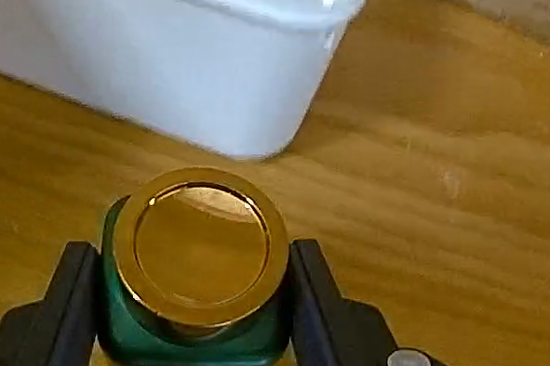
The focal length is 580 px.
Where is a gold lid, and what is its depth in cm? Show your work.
Pixel: (197, 241)
Opposite edges: (154, 179), (247, 318)
Size in pixels = sqrt((247 - 154)^2 + (318 - 179)^2) = 167 px
Actual size: about 2.9 cm
Depth = focal length * actual size / size in pixels = 580 * 2.9 / 167 = 10.1 cm
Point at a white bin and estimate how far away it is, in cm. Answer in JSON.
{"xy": [177, 45], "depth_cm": 17.8}
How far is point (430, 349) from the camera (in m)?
0.179
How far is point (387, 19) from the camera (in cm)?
28.5
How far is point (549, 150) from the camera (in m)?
0.239
